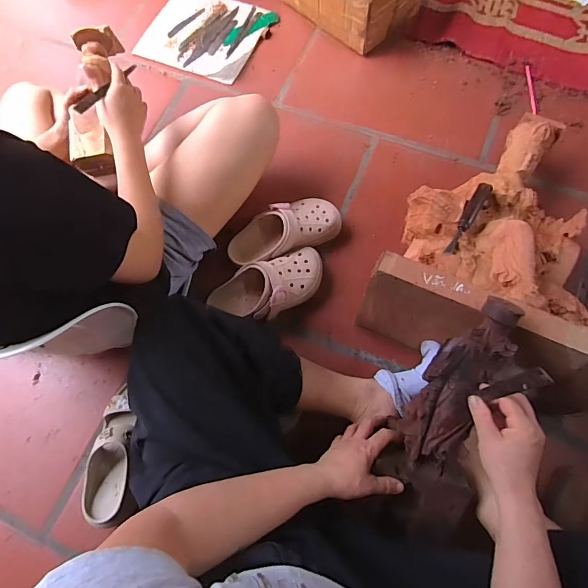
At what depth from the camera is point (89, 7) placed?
1193mm

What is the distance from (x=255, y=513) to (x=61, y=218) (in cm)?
40.1

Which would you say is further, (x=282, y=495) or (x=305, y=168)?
(x=305, y=168)

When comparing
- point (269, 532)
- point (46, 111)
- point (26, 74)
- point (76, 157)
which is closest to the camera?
point (269, 532)

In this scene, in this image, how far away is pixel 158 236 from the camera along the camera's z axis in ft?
2.179

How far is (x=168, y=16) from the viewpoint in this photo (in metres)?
1.134

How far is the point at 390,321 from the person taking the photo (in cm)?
72.4

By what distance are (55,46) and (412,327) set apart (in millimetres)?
1263

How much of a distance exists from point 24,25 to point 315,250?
1.173 metres

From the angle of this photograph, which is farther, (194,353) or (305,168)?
(305,168)

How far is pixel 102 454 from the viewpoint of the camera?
69.5 cm

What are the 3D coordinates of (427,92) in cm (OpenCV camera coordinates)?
(33.9, -51.3, 101.1)

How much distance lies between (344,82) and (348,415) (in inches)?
33.13

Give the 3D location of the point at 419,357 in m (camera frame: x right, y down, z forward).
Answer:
(0.236, 0.120, 0.750)

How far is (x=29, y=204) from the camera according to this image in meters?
0.431

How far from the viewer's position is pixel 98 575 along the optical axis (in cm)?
23.0

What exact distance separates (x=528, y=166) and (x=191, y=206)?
673mm

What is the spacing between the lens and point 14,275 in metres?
0.432

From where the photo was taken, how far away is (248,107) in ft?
2.402

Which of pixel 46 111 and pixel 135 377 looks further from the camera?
pixel 46 111

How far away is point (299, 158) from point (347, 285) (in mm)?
348

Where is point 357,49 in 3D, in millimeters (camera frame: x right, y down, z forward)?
(164, -635, 1033)

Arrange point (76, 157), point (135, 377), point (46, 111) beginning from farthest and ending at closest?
1. point (46, 111)
2. point (76, 157)
3. point (135, 377)
